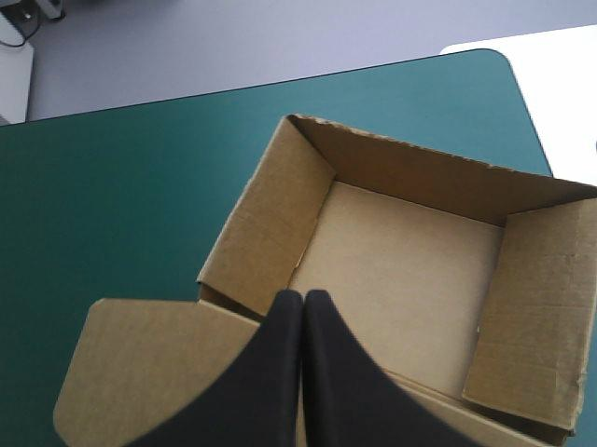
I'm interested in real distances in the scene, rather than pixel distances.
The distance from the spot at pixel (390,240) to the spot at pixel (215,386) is 409 millimeters.
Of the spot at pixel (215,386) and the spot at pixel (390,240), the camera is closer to the spot at pixel (215,386).
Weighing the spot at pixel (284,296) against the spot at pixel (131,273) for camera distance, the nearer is the spot at pixel (284,296).
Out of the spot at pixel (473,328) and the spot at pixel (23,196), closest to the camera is the spot at pixel (473,328).
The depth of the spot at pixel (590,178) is 516 millimeters.
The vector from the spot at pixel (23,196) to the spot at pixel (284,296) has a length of 587 millimeters.
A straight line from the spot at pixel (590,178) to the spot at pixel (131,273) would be 520 millimeters long.
